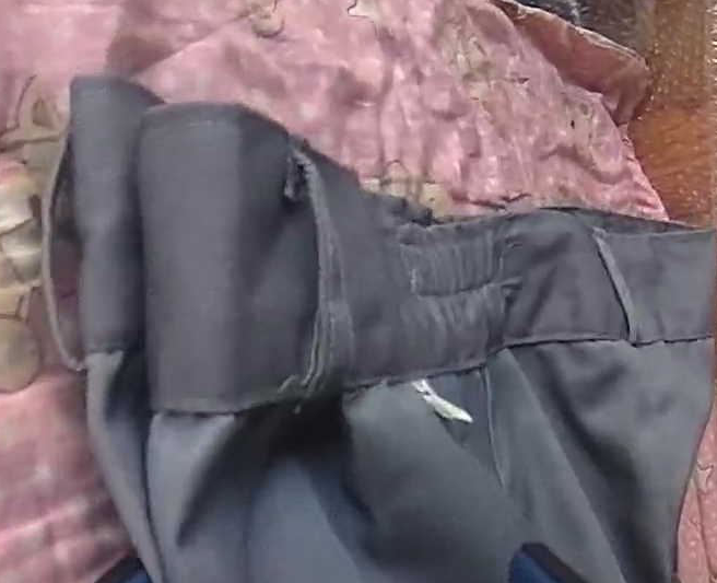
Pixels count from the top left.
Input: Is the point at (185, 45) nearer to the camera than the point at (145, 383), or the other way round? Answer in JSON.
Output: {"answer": "point at (145, 383)"}
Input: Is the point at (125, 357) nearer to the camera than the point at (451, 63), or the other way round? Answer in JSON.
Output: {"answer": "point at (125, 357)"}
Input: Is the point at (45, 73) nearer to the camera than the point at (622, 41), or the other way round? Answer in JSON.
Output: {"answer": "point at (45, 73)"}
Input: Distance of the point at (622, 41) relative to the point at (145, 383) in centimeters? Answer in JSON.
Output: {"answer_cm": 53.0}
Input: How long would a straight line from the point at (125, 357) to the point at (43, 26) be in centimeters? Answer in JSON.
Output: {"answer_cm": 7.5}
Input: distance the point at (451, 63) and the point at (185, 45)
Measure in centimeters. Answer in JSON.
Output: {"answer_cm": 19.7}
